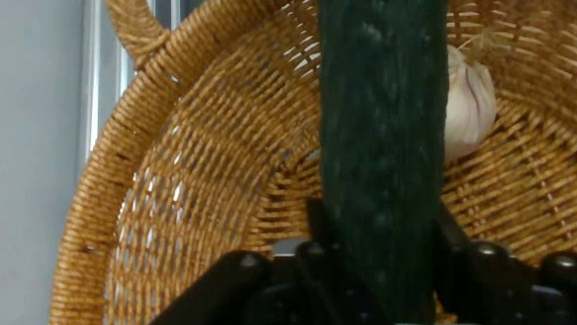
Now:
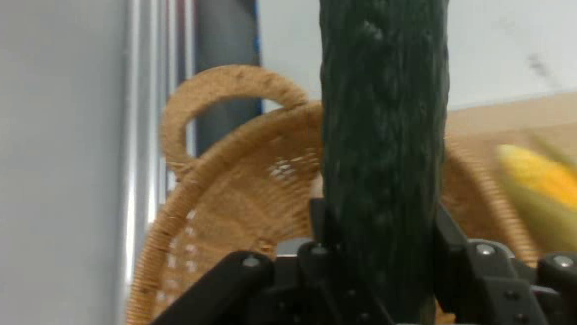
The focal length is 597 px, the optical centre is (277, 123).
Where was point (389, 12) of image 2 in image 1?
moved
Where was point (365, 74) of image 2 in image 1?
moved
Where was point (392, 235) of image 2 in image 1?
moved
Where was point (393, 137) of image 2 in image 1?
moved
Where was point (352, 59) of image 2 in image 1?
moved
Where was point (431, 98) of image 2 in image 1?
moved
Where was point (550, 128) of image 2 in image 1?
out of view
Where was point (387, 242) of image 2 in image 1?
moved
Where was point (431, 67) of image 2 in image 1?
moved
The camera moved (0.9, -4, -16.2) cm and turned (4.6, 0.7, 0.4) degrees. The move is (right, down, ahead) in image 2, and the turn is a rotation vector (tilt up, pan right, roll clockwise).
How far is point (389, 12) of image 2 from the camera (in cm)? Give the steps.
Match in image 1: it moved, so can't triangulate
Depth by eye ≈ 13.4 cm
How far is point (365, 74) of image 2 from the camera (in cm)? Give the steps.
Match in image 1: it moved, so can't triangulate
Depth by eye ≈ 13.7 cm
